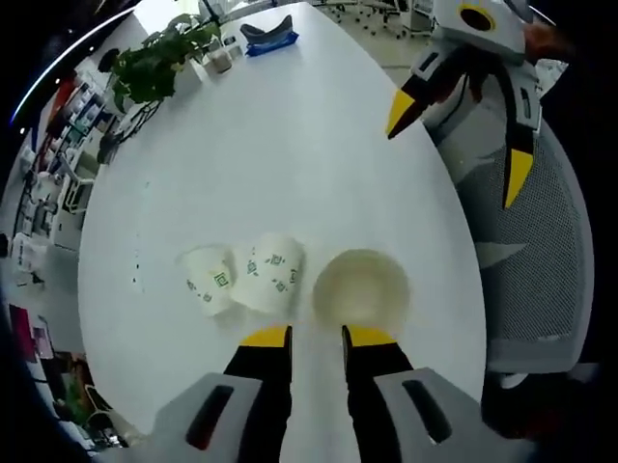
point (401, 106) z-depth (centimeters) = 15.3
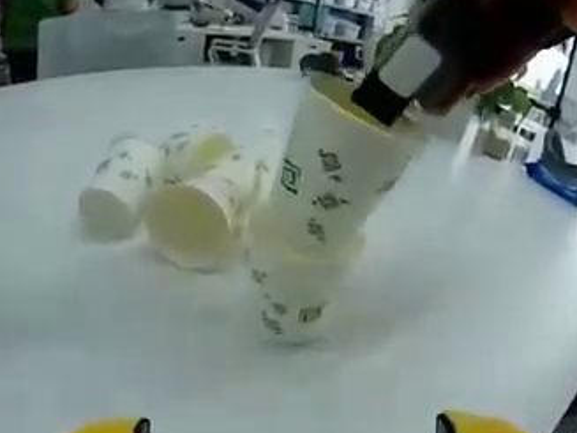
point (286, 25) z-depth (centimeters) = 399.0
